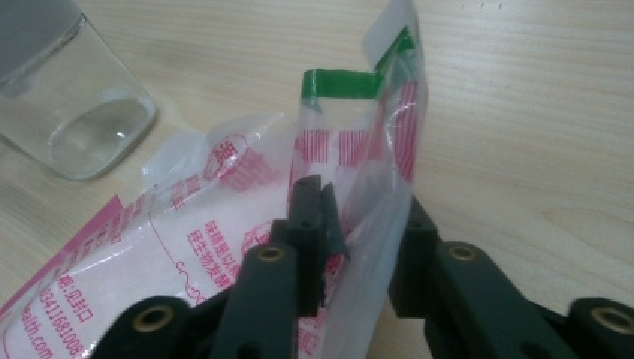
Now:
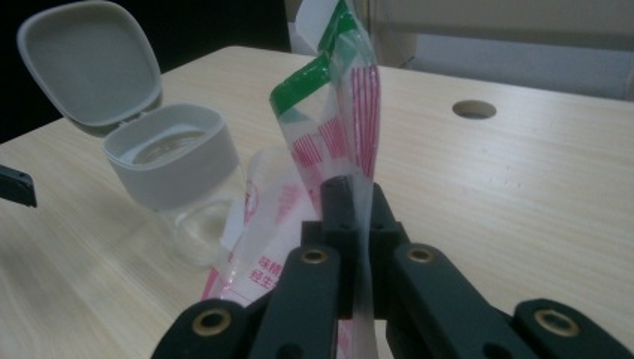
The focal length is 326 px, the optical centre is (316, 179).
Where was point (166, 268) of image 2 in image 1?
[43, 190]
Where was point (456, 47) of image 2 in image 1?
out of view
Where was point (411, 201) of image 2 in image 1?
[356, 50]
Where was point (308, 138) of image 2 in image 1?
moved
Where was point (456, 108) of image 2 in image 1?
out of view
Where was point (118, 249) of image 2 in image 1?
out of view
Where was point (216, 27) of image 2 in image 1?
out of view
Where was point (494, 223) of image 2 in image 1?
[465, 57]
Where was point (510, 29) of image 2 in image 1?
out of view
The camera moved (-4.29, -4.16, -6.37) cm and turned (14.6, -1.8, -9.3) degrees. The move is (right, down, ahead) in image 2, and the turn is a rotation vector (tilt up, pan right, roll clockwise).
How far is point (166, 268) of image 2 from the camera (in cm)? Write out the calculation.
Same point in image 1: (43, 190)
Lens distortion: small
With the camera's turn undone = (43, 190) rotated by (-14.6, 1.8, 9.3) degrees = (49, 229)
Disparity in x = 49 − 166 = -117 px
Pixels from centre = 49 − 316 = -267 px
Depth = (focal length × move right − pixels from centre × move ahead) / disparity = (326 × (-4.29) − (-267) × (-6.37)) / (-117) = (-1398.54 − 1700.79) / (-117) = -3099.33 / (-117) = 26.5 cm
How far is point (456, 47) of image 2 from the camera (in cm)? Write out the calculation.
Same point in image 1: out of view, so can't triangulate
Depth by eye ≈ 237.3 cm
